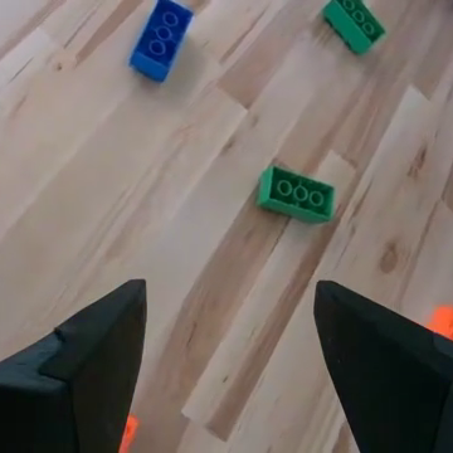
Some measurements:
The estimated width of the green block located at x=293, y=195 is 3.6 centimetres.
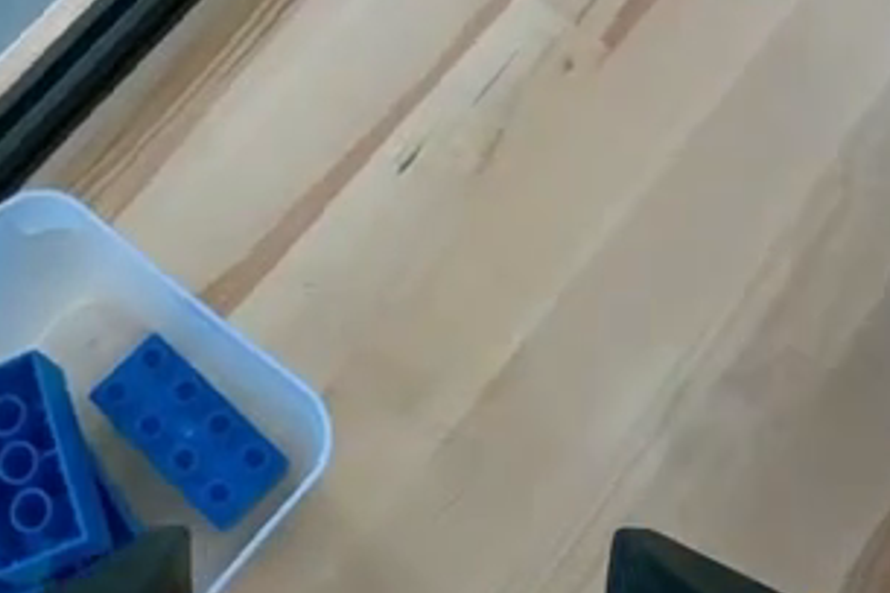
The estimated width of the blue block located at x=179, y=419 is 3.2 centimetres.
